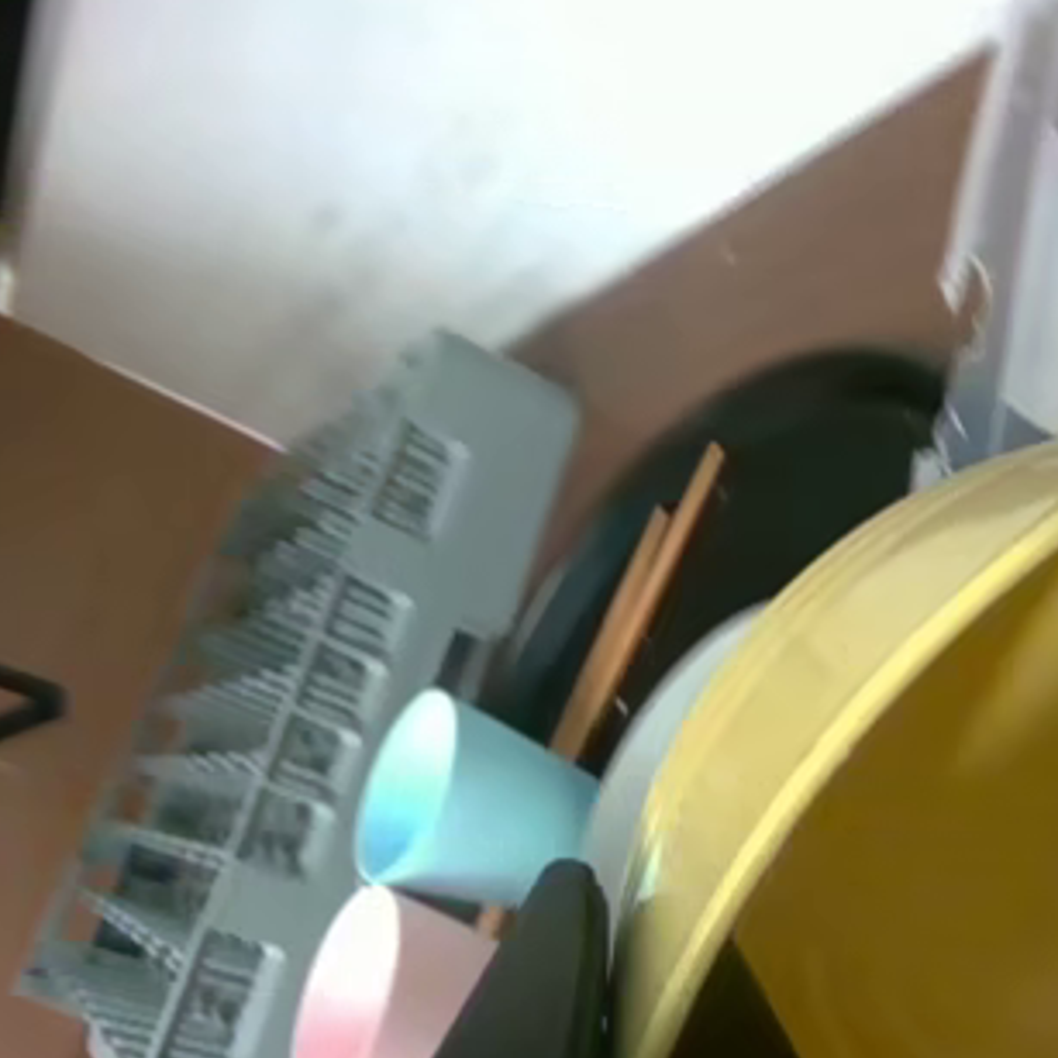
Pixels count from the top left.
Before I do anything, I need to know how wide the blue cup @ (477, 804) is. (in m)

about 0.066 m

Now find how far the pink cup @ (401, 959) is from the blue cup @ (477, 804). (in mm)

about 59 mm

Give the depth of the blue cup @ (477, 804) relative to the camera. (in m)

about 0.408 m

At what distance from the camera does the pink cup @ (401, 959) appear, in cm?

about 37.6 cm

